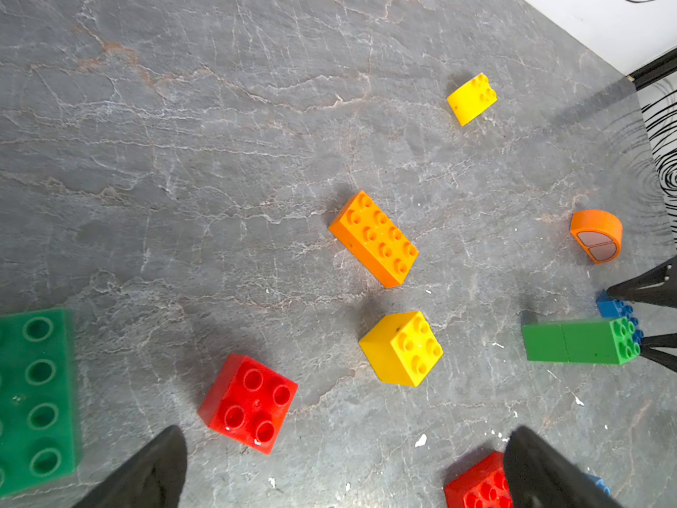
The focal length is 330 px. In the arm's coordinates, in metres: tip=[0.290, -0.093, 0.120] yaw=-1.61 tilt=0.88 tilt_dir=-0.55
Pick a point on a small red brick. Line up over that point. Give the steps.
Small red brick: at (248, 400)
Spot straight below the gripper: (269, 403)
Offset right in the picture: about -0.010 m
Offset up in the picture: about 0.002 m
Picture right, in the arm's axes = (cos(yaw), sin(yaw)) = (cos(-1.61), sin(-1.61)) = (-0.039, -0.999)
Picture up, in the arm's axes = (-sin(yaw), cos(yaw)) = (0.999, -0.039)
Move = offset right * picture right + offset up * picture up = -0.010 * (-0.039, -0.999) + 0.002 * (0.999, -0.039) = (0.002, 0.010) m
Target = tip + move = (0.290, -0.093) + (0.002, 0.010) = (0.292, -0.083) m
Length of the move = sqrt(0.002^2 + 0.010^2) = 0.010 m
Lined up before moving (within 0.02 m)? 0.010 < 0.02, so yes
